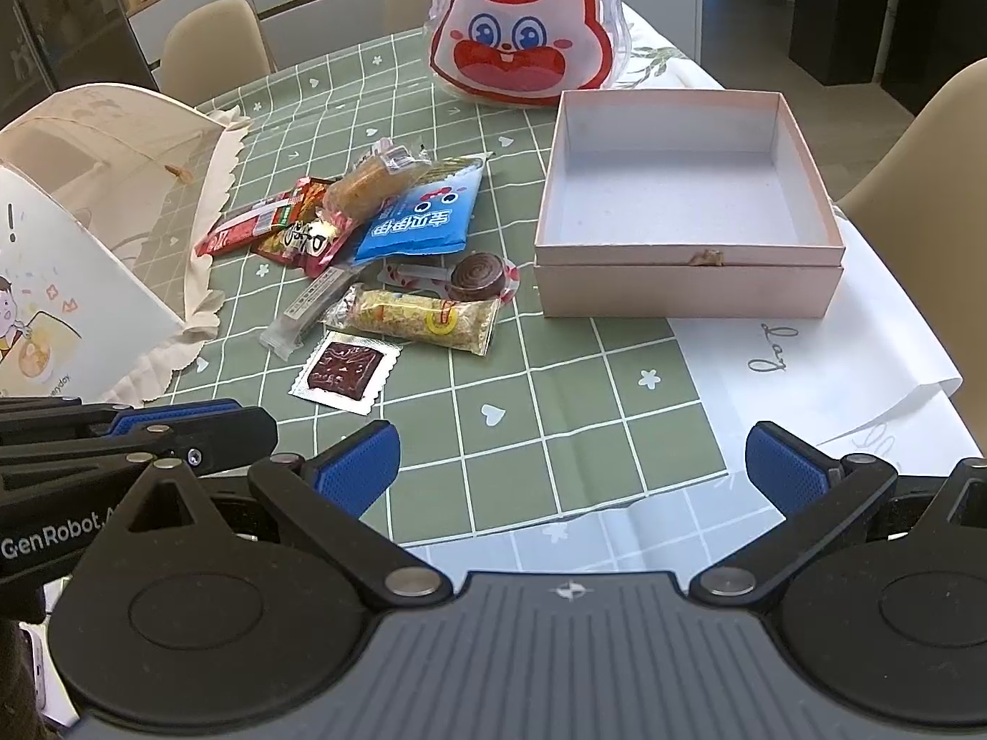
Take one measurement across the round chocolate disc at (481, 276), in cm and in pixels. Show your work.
True size ≈ 4.1 cm
Opposite edges: (451, 278), (504, 275)
Size in the image = √((504 − 451)² + (278 − 275)²) = 53 px
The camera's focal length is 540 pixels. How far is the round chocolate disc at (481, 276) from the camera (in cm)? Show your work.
Depth = focal length × true size ÷ size in the image = 540 × 4.1 ÷ 53 = 41.8 cm
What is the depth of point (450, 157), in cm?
51.6
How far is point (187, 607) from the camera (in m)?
0.041
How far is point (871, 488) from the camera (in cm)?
7.4
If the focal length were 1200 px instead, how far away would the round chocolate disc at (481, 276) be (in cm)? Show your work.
Depth = focal length × true size ÷ size in the image = 1200 × 4.1 ÷ 53 = 92.8 cm
